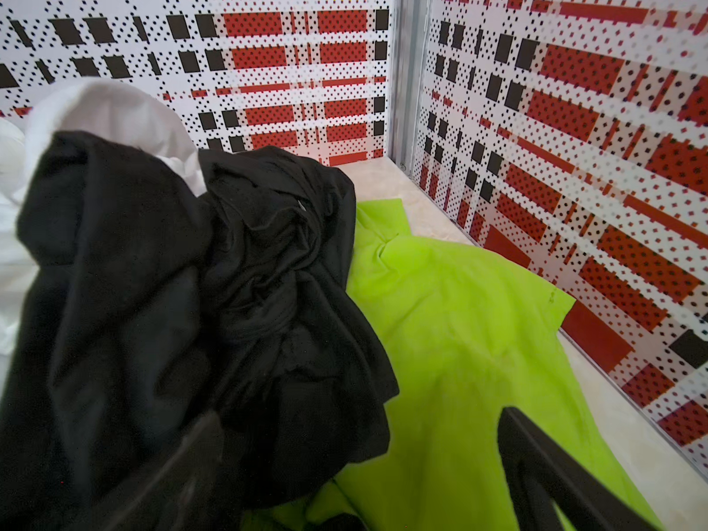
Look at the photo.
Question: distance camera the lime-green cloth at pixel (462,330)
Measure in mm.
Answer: 217 mm.

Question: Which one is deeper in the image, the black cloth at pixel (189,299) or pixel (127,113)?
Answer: Pixel (127,113).

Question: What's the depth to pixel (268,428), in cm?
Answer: 14.8 cm.

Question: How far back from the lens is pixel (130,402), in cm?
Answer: 10.4 cm.

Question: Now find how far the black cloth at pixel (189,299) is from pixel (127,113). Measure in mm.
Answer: 148 mm.

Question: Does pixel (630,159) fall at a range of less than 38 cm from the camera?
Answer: Yes.

